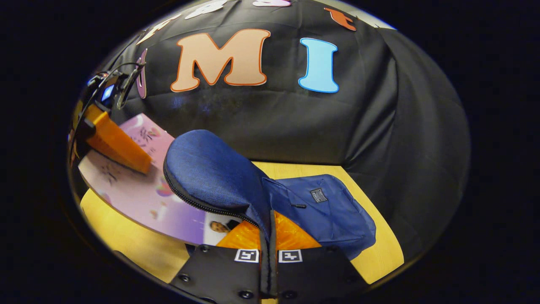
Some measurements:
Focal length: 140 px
**Question:** How far back from the lens is the spot at pixel (300,109) (centimeters)? Round it. Format: JSON
**Answer:** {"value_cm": 44}

**Question:** Can you tell how far the spot at pixel (369,157) is from the camera (centimeters)? Round it. Format: JSON
**Answer:** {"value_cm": 53}

**Question:** The spot at pixel (365,76) is how far from the camera (centimeters)? Round it. Format: JSON
**Answer:** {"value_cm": 36}

**Question:** the spot at pixel (174,185) vs the spot at pixel (224,251), which is further away
Format: JSON
**Answer:** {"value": "spot at pixel (174,185)"}

**Question:** How long would a straight line from the spot at pixel (224,251) to the spot at pixel (270,59) be (centimeters)? Round it. Format: JSON
**Answer:** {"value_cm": 53}

